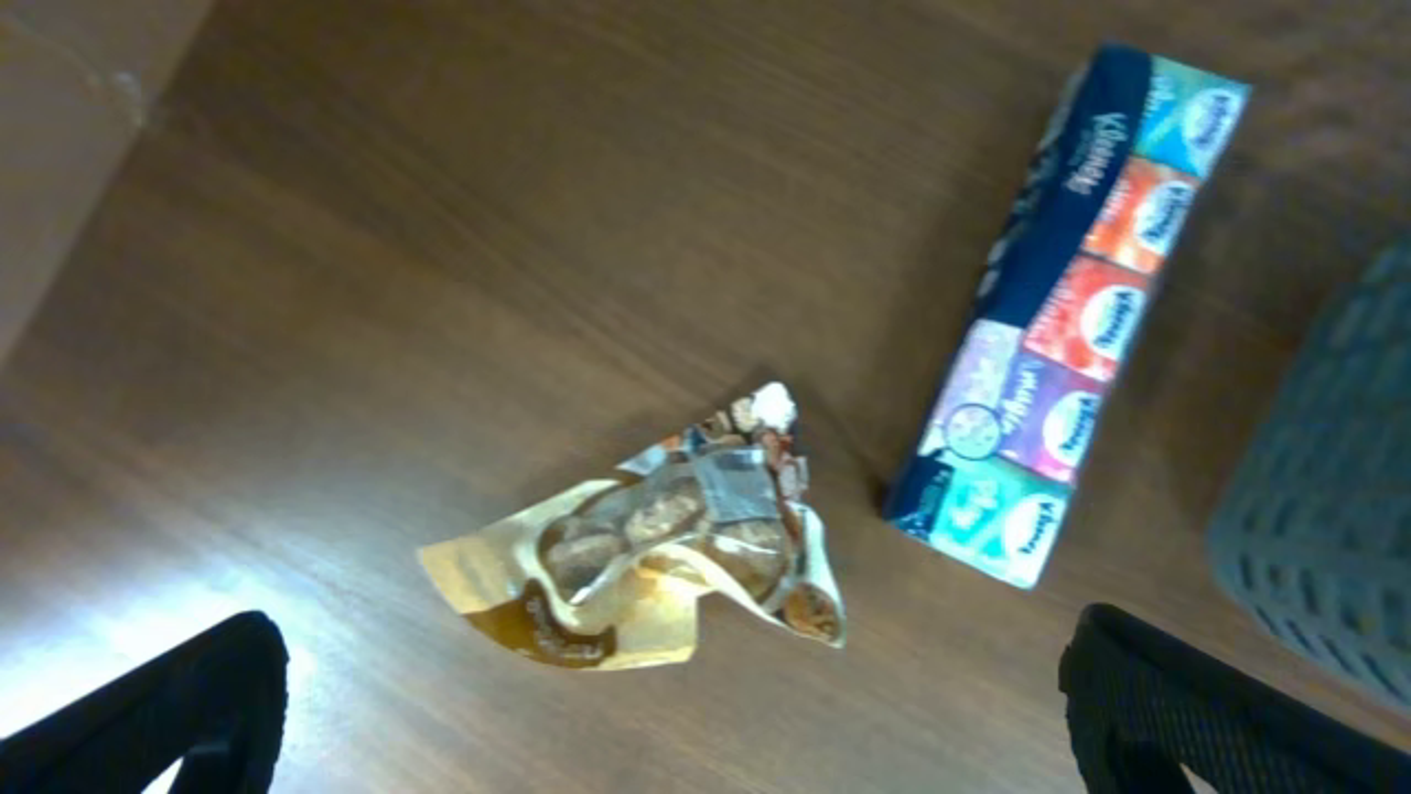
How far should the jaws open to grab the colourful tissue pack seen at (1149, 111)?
75 mm

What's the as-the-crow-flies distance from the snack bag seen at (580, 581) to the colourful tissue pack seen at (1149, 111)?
364 mm

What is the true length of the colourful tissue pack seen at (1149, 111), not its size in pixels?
265 mm

